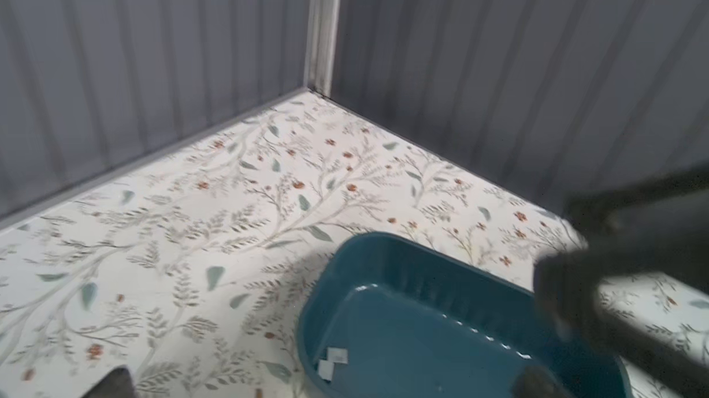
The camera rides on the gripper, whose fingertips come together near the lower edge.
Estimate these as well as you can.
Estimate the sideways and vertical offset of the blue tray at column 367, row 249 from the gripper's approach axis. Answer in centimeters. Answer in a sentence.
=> To line the gripper up with the blue tray at column 367, row 249 in its own frame, it should move 4.8 centimetres to the right and 15.5 centimetres down.
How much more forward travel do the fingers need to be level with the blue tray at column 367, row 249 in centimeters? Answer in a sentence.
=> The approach-axis offset between the TCP and the blue tray is 24.9 centimetres.
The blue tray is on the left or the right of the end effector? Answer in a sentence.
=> The side of the gripper that the blue tray is on is the right.
